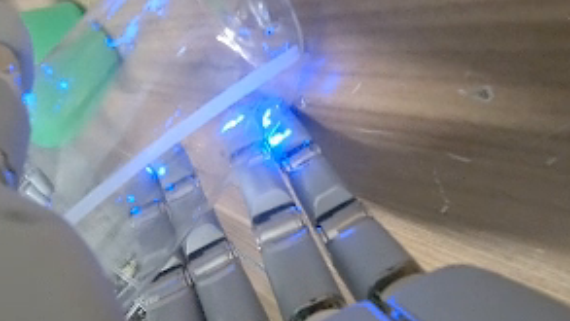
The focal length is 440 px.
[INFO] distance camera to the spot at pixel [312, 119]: 17 centimetres
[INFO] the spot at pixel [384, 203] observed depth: 17 centimetres
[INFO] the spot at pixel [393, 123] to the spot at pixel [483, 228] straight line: 4 centimetres
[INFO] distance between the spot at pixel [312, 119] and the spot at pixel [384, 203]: 4 centimetres
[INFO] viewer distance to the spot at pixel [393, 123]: 14 centimetres
